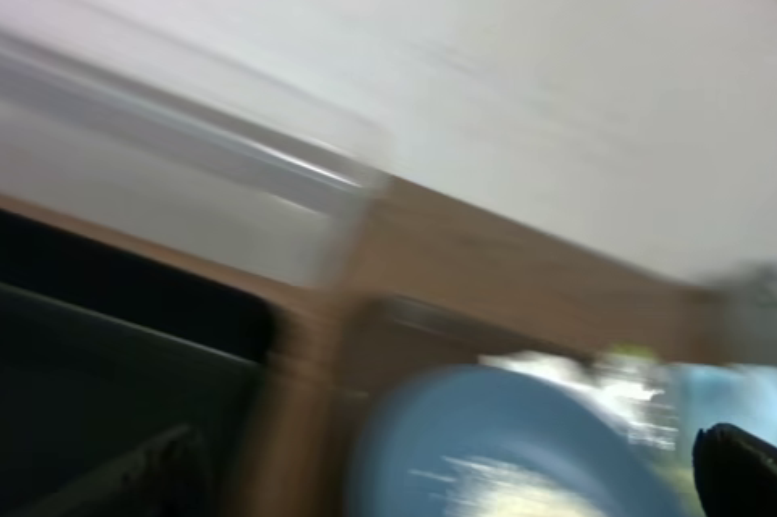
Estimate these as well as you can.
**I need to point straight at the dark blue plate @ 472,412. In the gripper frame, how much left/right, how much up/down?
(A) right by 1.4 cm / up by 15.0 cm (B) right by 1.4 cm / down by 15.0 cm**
B

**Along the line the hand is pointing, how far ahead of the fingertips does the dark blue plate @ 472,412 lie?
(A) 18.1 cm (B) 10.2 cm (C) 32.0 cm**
A

